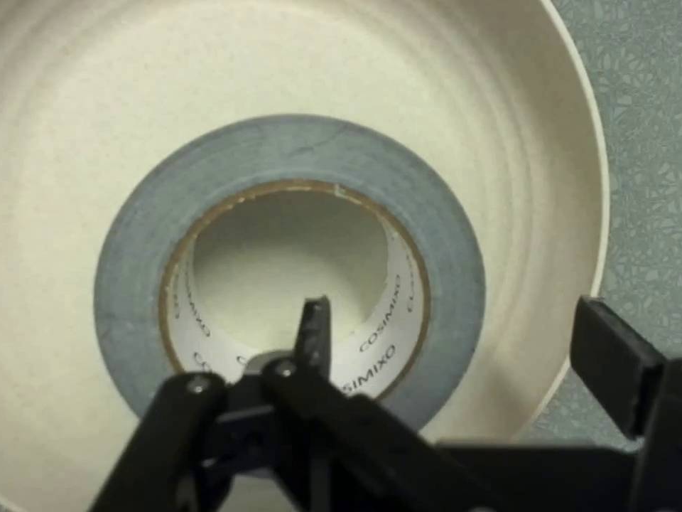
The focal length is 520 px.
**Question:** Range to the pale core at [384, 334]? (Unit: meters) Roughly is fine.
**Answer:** Approximately 0.19 m.

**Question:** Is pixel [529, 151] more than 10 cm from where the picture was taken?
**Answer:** Yes.

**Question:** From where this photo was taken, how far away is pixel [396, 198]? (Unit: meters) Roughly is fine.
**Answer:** Approximately 0.15 m.

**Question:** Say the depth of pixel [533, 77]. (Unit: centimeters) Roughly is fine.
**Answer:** Approximately 18 cm.

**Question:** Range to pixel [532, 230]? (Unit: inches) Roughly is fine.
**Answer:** Approximately 8 in.

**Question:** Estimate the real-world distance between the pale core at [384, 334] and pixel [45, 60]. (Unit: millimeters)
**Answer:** Approximately 149 mm.

